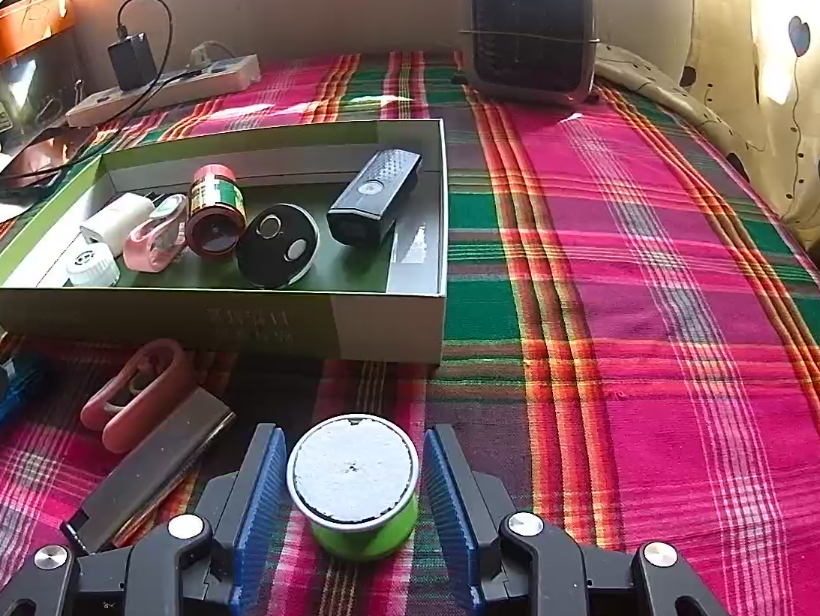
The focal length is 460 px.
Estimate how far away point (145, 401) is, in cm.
15.4
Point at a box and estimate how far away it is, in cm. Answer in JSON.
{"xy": [358, 303], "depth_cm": 15.3}
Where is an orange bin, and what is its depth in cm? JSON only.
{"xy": [13, 29], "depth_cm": 41.4}
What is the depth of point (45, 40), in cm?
48.6
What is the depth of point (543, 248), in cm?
21.0
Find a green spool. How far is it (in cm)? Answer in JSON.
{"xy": [354, 469], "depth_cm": 11.0}
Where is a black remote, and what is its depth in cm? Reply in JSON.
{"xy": [362, 215], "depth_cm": 20.4}
